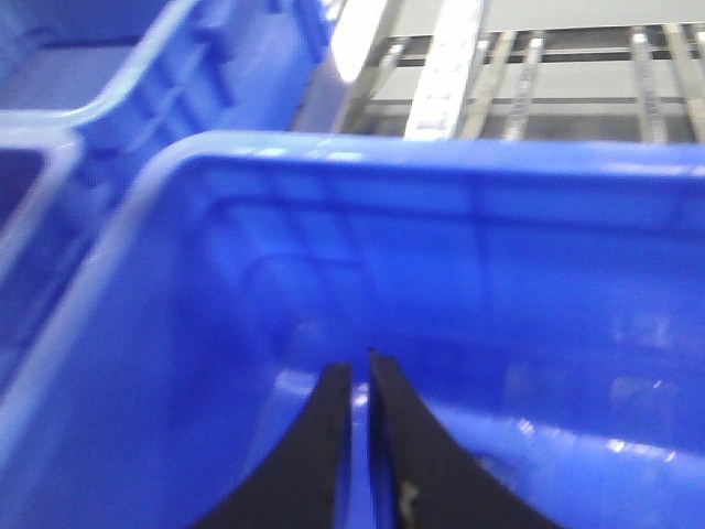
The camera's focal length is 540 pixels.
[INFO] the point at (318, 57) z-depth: 51.0 cm
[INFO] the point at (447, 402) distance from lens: 30.3 cm
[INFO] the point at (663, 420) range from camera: 27.1 cm
